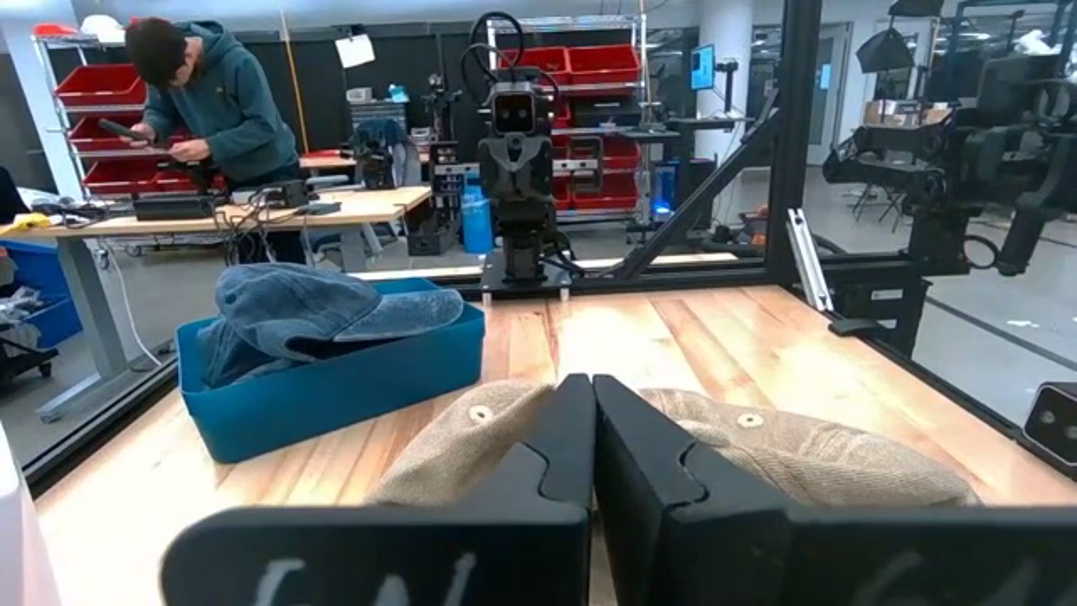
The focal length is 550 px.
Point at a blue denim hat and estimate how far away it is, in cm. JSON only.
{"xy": [300, 310], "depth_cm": 44.4}
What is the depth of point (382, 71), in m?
4.97
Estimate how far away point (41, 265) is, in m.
3.13
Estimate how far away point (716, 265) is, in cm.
82.3
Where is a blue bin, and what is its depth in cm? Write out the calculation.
Position in the image: (256, 414)
Endpoints: (181, 392), (479, 377)
Apparent span = √((479 - 181)² + (392 - 377)²) = 298 px
True span ≈ 24.6 cm
Depth = focal length × true span / apparent span = 550 × 24.6 / 298 = 45.4 cm
